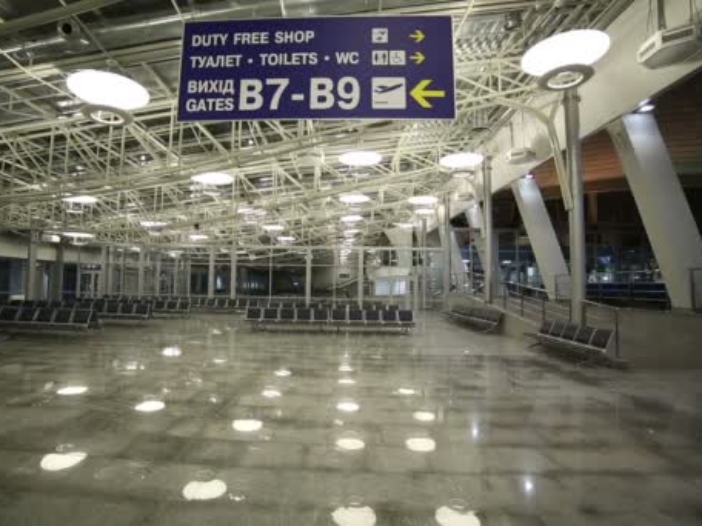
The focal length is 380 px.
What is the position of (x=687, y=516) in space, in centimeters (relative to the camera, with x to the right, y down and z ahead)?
(257, 195, 310)

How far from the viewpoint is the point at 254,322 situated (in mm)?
14798

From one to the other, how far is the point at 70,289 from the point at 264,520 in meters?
39.3

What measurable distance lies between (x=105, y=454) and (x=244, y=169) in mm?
14660

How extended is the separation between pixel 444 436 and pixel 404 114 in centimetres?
395

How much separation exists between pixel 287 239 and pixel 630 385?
81.4 feet

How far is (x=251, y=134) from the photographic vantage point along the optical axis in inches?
509

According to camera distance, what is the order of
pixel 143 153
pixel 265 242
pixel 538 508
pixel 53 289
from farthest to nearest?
pixel 265 242, pixel 53 289, pixel 143 153, pixel 538 508

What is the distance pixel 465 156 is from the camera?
12174mm

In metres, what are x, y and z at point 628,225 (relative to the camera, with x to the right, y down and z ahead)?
(14.78, -2.02, 21.39)

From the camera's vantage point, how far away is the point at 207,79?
4803 mm

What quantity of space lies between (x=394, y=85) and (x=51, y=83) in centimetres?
852

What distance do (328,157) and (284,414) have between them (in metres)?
13.2

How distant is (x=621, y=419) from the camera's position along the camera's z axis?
536 centimetres

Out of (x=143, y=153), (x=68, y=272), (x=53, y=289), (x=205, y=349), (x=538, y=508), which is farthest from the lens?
(x=68, y=272)

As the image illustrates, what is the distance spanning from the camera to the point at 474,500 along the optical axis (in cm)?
316

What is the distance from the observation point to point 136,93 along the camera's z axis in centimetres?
603

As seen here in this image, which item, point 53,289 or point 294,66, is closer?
point 294,66

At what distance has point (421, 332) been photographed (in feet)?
47.9

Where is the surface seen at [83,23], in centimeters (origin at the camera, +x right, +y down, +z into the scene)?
(-474, -423, 639)

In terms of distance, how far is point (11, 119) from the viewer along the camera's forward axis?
33.9 ft

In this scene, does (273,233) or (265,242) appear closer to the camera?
(273,233)

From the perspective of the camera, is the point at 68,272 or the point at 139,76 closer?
the point at 139,76
